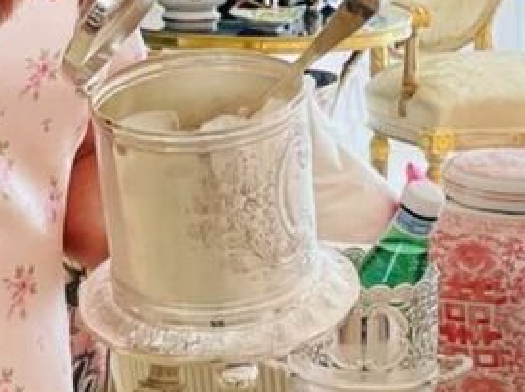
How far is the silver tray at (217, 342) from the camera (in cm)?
108.6
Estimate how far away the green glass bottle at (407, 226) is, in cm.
129.9
